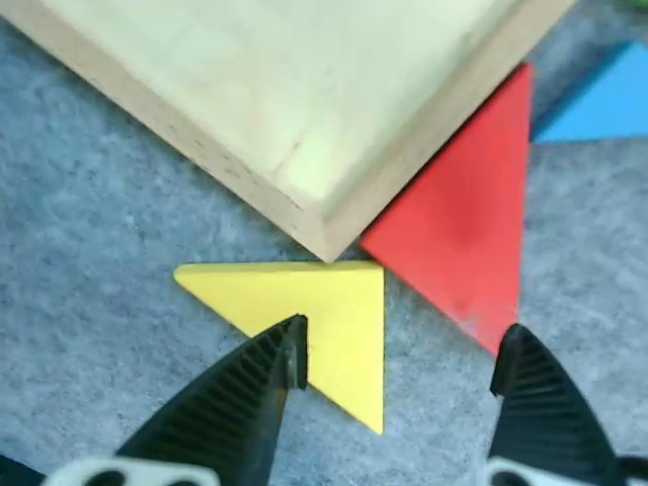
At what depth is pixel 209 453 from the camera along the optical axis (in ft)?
0.26

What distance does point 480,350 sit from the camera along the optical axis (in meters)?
0.16

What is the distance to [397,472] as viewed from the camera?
185mm

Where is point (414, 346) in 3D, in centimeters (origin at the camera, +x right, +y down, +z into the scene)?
(2.8, 3.7, 16.2)

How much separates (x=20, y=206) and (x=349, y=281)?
107 mm

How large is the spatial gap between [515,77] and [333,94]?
0.05m

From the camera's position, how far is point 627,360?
15.9cm

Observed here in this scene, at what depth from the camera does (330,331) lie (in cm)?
15.1

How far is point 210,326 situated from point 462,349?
8.9cm

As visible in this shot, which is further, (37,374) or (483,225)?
(37,374)

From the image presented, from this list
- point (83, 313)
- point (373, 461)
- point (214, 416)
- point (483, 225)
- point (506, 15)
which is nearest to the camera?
point (214, 416)

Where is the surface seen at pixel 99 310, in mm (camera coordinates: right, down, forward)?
(-83, 23, 160)

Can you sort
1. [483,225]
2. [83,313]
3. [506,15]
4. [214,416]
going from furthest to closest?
[83,313] > [483,225] > [506,15] > [214,416]

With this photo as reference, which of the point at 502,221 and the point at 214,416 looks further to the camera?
the point at 502,221

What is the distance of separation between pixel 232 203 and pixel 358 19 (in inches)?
2.53

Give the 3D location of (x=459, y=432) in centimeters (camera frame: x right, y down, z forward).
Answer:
(4.7, 7.3, 17.7)

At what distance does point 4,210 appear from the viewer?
146 millimetres

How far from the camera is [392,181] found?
0.13m

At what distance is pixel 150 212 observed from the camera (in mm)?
145

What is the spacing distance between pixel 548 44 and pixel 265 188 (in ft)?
0.28

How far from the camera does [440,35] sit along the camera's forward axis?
12.1 cm

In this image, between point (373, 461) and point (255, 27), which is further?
point (373, 461)

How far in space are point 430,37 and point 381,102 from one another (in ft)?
0.07
